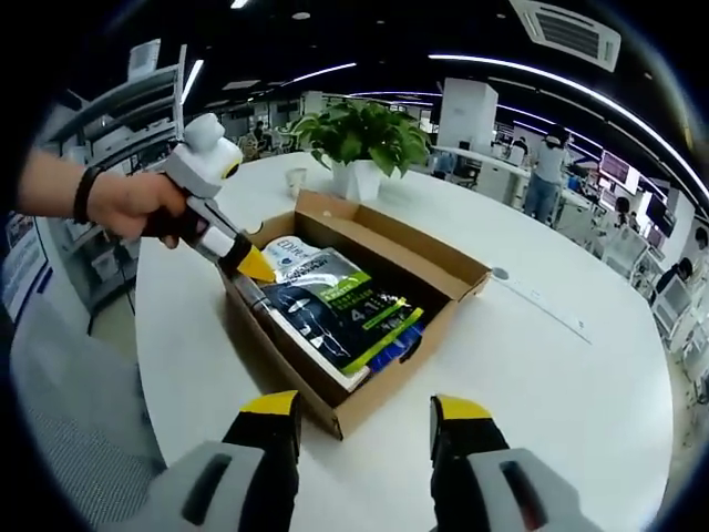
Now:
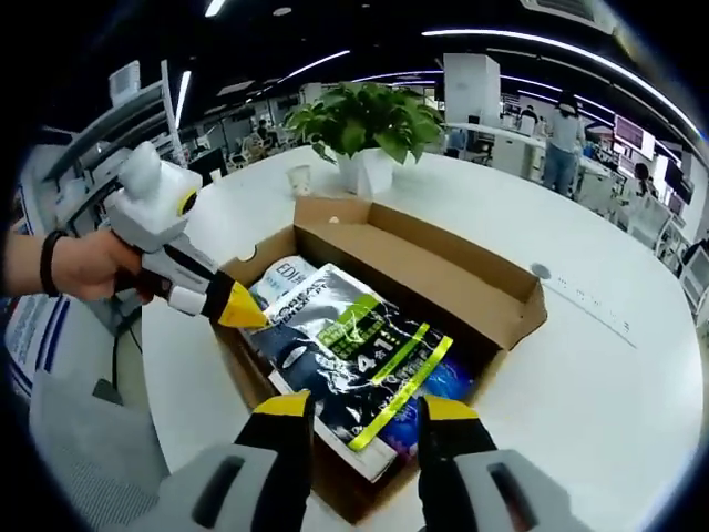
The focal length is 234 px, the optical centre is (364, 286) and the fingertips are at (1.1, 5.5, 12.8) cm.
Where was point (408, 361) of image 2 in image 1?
[390, 319]
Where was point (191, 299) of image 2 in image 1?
[222, 241]
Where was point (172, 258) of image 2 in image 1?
[209, 209]
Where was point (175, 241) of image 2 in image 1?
[209, 201]
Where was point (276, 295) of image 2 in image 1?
[276, 262]
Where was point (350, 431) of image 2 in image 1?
[339, 357]
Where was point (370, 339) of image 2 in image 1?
[361, 301]
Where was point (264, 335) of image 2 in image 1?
[271, 289]
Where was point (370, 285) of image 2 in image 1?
[360, 266]
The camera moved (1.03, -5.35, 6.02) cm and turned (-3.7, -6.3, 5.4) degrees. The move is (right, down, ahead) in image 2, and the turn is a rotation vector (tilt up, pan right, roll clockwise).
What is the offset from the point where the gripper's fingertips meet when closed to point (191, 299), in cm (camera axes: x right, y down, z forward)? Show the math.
Same point in image 1: (222, 241)
Lens distortion: too large to triangulate
Depth by eye ≈ 14.8 cm
Right of the camera ≈ -13.8 cm
Down from the camera ≈ 1.1 cm
From the fingertips = (right, down, depth) - fingertips = (-13.8, 1.1, 14.8) - (1.1, 5.5, 12.8) = (-14.9, -4.4, 2.0) cm
If I closed now, would that point be between the fingertips? no
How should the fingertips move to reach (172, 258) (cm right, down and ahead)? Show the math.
Same point in image 1: (209, 209)
Lens distortion: too large to triangulate
Depth by eye ≈ 14.9 cm
Right of the camera ≈ -16.5 cm
Down from the camera ≈ -2.4 cm
From the fingertips = (right, down, depth) - fingertips = (-16.5, -2.4, 14.9) - (1.1, 5.5, 12.8) = (-17.6, -7.9, 2.1) cm
If I closed now, would that point be between the fingertips? no
